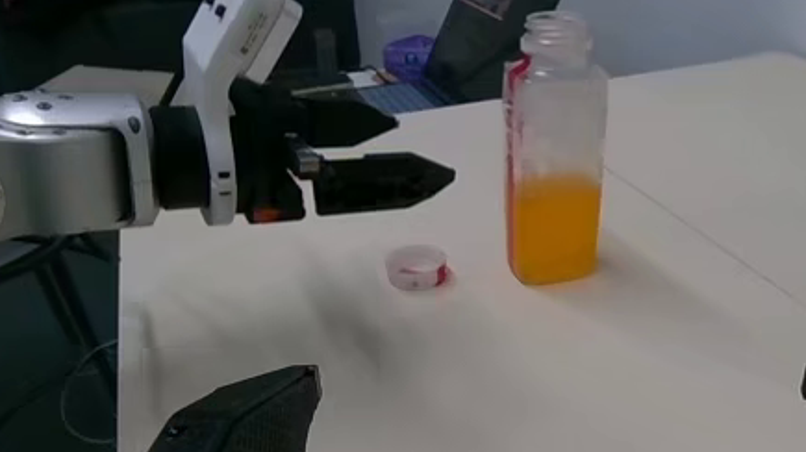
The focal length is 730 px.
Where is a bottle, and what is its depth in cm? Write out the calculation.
Pixel: (554, 91)
Edges: (555, 12), (555, 282)
Span in the image = 282 - 12 = 270 px
True span ≈ 15.9 cm
Distance = focal length * true span / span in the image = 730 * 15.9 / 270 = 43.0 cm
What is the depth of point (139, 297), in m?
0.458
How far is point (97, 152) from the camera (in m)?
0.311
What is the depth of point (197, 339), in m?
0.420
